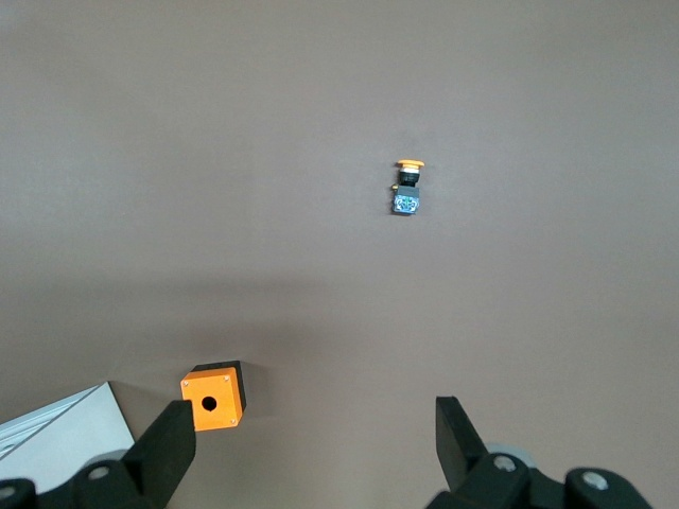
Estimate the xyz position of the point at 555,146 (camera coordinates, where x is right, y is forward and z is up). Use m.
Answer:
(0.322, 0.614, 0.165)

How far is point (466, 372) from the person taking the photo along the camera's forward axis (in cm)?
64.5

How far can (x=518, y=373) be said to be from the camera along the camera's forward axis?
0.646m

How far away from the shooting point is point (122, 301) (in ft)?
2.063

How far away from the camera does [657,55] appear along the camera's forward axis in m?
0.603

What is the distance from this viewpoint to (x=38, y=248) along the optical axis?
0.619 metres

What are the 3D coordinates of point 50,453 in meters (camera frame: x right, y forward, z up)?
(-0.346, 0.483, -0.234)

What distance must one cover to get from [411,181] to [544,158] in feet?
0.692

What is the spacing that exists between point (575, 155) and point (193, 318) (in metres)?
0.633

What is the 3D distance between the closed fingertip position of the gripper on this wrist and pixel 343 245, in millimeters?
468

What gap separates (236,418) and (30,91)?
56.5 centimetres

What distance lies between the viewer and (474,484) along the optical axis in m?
0.098

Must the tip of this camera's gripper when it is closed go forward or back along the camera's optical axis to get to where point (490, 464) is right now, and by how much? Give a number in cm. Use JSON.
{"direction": "back", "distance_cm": 5.9}

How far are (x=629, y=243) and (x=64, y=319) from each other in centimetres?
88.3

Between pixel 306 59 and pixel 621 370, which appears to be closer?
pixel 306 59

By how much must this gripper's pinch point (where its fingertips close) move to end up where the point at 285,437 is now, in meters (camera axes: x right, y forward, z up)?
(-0.079, 0.488, -0.230)

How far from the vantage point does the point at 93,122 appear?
604mm

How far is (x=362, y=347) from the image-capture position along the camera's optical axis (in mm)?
640

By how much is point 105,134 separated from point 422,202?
48.4 cm

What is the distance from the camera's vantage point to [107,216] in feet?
2.024

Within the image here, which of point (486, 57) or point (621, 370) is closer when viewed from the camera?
point (486, 57)

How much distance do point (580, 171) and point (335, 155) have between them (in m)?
0.372

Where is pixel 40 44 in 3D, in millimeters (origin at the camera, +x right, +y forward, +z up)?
(-438, 592, 309)

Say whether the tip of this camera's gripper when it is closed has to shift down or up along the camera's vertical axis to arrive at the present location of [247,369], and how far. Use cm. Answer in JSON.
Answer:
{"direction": "down", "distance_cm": 11.8}

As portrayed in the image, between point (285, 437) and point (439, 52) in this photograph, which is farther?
point (285, 437)
